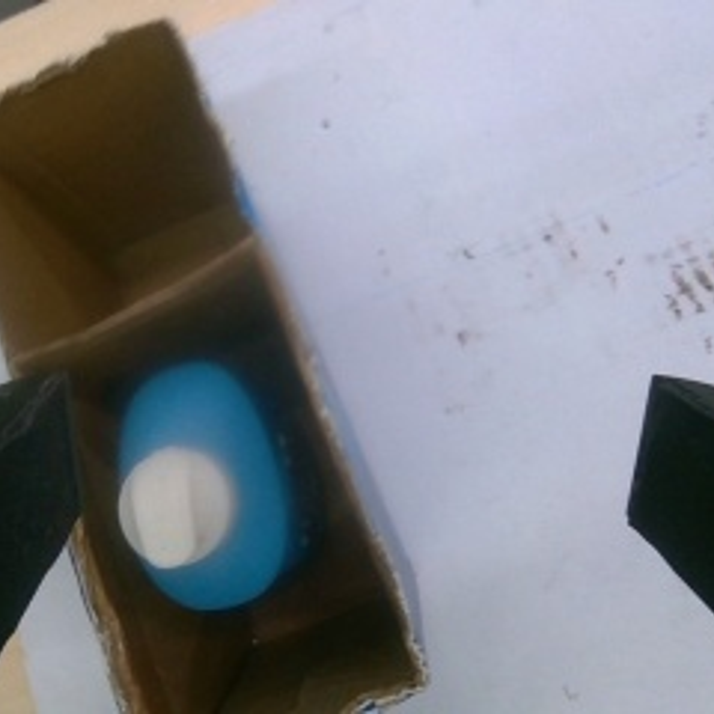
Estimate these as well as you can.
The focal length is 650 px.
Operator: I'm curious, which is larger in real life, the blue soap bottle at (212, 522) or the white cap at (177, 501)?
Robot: The blue soap bottle
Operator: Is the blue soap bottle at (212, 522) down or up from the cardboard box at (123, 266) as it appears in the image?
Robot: Down
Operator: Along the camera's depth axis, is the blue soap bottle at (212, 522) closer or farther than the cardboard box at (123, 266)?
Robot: Closer
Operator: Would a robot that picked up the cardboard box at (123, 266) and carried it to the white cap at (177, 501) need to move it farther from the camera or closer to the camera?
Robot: Closer
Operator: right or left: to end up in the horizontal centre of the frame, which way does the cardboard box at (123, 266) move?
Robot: Right
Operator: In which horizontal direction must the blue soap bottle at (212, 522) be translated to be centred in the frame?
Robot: Right
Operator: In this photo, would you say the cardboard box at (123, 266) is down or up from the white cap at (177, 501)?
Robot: Up
